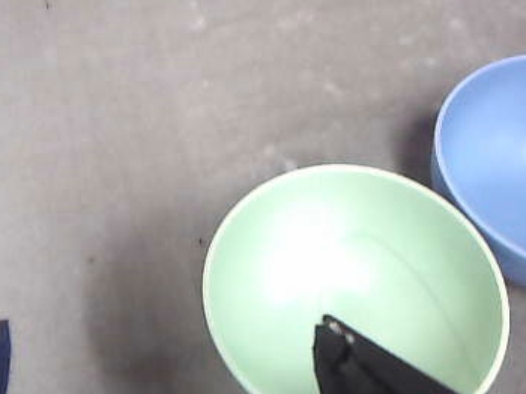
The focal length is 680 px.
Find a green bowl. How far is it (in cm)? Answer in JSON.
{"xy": [358, 245], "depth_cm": 40.9}
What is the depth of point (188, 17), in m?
0.549
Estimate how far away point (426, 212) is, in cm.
37.5
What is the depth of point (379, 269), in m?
0.406
